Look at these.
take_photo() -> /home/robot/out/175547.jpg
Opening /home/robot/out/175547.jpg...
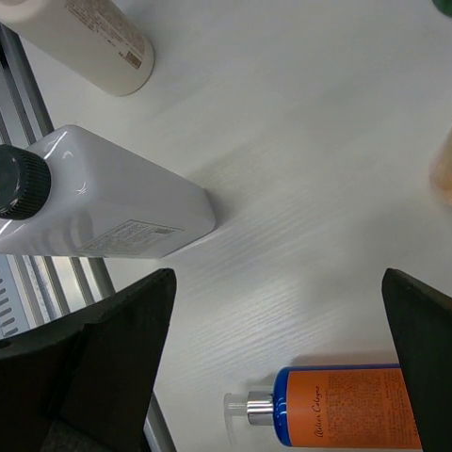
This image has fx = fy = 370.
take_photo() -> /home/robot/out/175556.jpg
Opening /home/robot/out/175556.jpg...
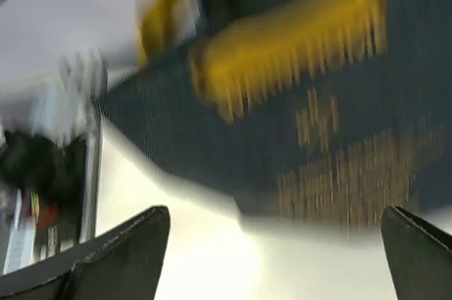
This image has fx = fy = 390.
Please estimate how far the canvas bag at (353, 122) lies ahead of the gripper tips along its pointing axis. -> 15.3 cm
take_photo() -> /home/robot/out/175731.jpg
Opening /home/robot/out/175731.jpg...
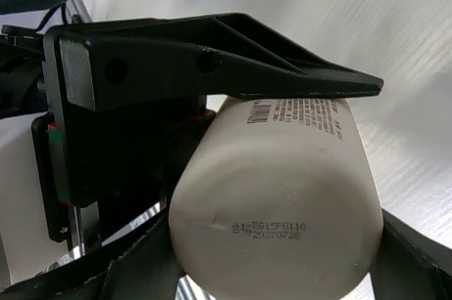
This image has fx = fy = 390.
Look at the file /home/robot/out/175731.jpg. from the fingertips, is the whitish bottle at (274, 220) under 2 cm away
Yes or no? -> no
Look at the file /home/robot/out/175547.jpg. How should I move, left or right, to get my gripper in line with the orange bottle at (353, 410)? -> right
